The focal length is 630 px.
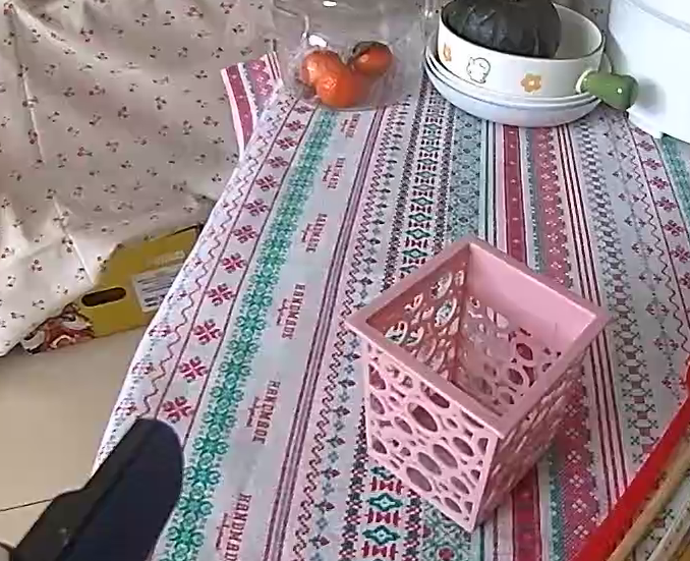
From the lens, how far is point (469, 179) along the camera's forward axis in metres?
0.465

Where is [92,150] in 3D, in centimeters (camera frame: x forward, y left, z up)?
(67.0, 29.5, 14.4)

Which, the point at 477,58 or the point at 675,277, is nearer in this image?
the point at 675,277

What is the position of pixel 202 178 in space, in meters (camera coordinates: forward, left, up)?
(0.749, 0.177, 0.122)

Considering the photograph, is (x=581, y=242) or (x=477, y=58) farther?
(x=477, y=58)

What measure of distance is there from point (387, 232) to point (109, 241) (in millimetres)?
368

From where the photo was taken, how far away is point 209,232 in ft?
1.419

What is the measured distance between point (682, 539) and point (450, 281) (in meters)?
0.171

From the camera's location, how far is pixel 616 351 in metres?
0.345

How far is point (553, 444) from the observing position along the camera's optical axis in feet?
1.000

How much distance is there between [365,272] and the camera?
396 mm

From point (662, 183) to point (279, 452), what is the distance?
36.9 centimetres

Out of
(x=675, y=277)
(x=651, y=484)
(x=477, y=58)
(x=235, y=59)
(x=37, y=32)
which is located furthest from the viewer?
(x=235, y=59)

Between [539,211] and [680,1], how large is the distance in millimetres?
216

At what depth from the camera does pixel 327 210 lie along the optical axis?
0.441 metres

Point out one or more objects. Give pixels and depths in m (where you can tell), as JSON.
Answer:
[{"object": "red spoon", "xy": [658, 458], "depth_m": 0.286}, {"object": "chopsticks", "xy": [664, 555], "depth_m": 0.246}, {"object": "pink perforated holder", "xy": [475, 374]}]

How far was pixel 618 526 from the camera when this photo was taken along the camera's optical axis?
0.263 meters

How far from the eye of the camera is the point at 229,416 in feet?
1.064
